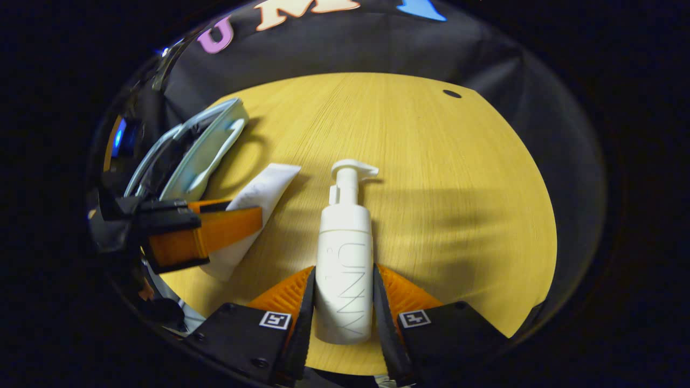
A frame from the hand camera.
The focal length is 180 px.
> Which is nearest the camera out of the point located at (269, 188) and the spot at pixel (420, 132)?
The point located at (269, 188)
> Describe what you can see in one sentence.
A gripper with orange and black fingers is around a white pump bottle on a light wooden table, with another gripper, a white object and a pale container to the left.
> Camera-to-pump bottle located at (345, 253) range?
11.9 centimetres
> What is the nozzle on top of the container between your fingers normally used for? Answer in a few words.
Dispensing the contents by pressing
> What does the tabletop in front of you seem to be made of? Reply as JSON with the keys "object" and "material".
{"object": "tabletop", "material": "wood or wood-effect laminate"}
